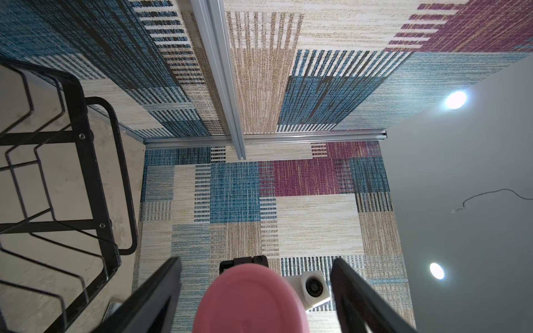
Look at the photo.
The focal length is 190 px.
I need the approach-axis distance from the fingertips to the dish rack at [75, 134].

Around 0.118 m forward.

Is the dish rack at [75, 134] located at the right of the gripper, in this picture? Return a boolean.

false

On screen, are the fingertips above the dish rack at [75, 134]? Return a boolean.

False.

